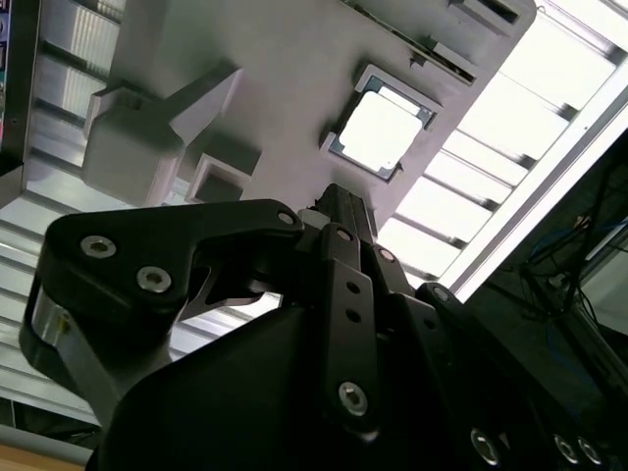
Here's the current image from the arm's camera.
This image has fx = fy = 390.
Distance of the plate at pixel 285,89 from the lens in cm? Number only. -> 25.3
Give me the range from the camera to the surface at 76,107. Report lengths in cm. Number only. -> 26.9
Please give distance of the surface at 556,373 from the plate at pixel 285,89. Report lengths in cm. Number only. -> 183.4
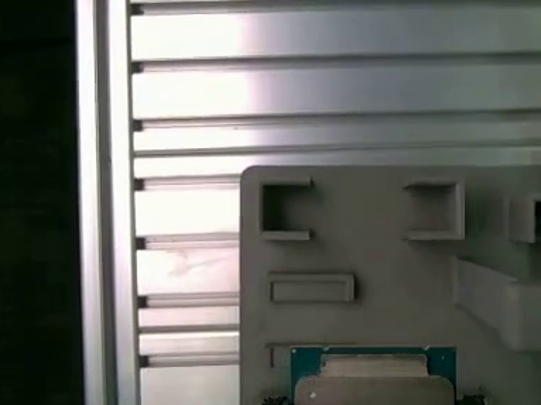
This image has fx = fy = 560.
Distance of the surface at 488,230 from the lens in cm? Number only. -> 36.1
Give me the range from the camera to the single grey fixture at pixel 370,236. Report lengths in cm. Number only. -> 36.8
Please give distance of the single grey fixture at pixel 370,236 from the surface at 488,230. Report lengths in cm. Number only. -> 7.9
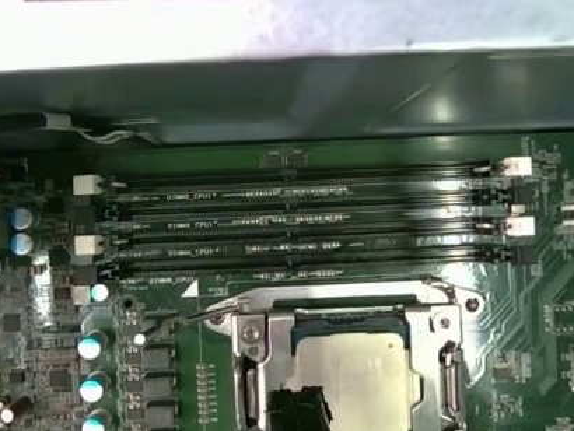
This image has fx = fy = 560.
Distance of the cpu at pixel 354,379 from the lens in cm? Number only. -> 20.0
Give me the range from the camera to the case wall at pixel 234,37. Report lengths in cm. Number only. -> 5.5
Please give distance of the case wall at pixel 234,37 from the cpu at pixel 354,379. Report lengths in cm. Number only. -> 16.6
